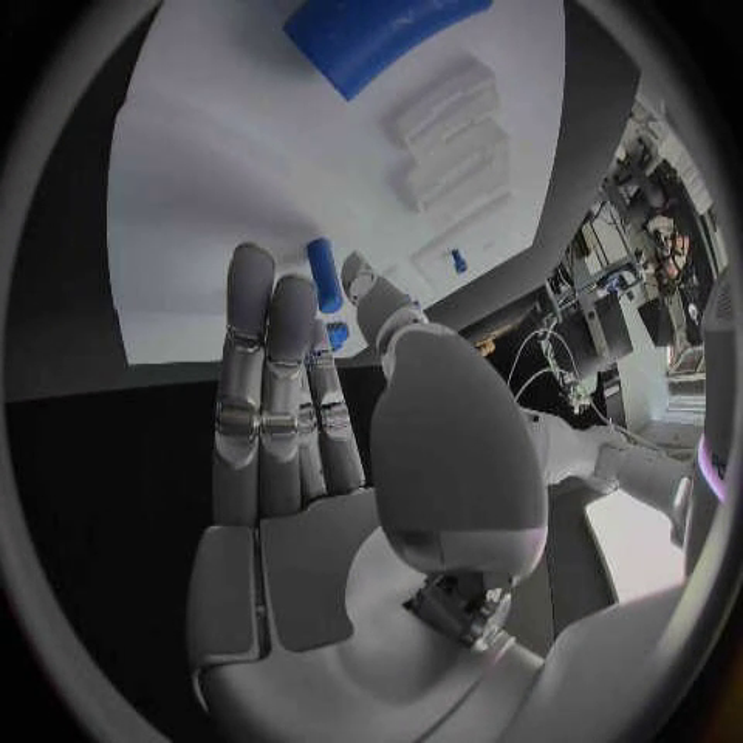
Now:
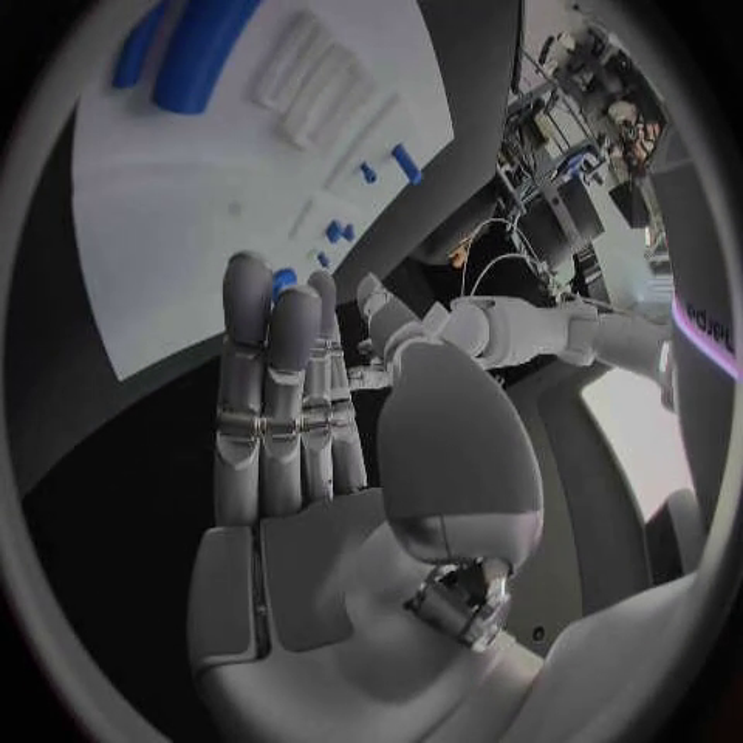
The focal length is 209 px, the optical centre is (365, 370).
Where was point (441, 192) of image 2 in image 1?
[499, 291]
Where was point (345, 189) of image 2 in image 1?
[429, 268]
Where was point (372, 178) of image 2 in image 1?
[462, 269]
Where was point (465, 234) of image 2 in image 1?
[496, 328]
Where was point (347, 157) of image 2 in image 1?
[444, 238]
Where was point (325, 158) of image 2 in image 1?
[426, 231]
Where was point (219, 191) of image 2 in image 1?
[309, 215]
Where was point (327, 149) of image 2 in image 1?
[431, 222]
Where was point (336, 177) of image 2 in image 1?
[427, 253]
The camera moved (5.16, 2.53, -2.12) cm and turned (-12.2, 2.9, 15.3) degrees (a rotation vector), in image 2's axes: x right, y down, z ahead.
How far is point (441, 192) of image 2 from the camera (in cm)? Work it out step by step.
In image 1: (499, 291)
Lens distortion: too large to triangulate
Depth by eye ≈ 39.6 cm
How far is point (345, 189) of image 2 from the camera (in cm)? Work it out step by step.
In image 1: (429, 268)
Lens distortion: too large to triangulate
Depth by eye ≈ 21.3 cm
